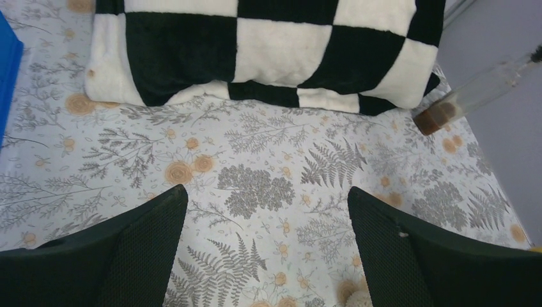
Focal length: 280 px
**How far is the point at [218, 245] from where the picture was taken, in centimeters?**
39.9 cm, roughly.

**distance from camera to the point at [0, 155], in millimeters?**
Roughly 356 mm.

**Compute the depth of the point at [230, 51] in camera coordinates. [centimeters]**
It's 39.1 cm away.

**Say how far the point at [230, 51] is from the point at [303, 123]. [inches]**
roughly 8.2 in

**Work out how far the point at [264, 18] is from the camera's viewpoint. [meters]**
Looks like 0.380 m.

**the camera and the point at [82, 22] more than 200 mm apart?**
yes

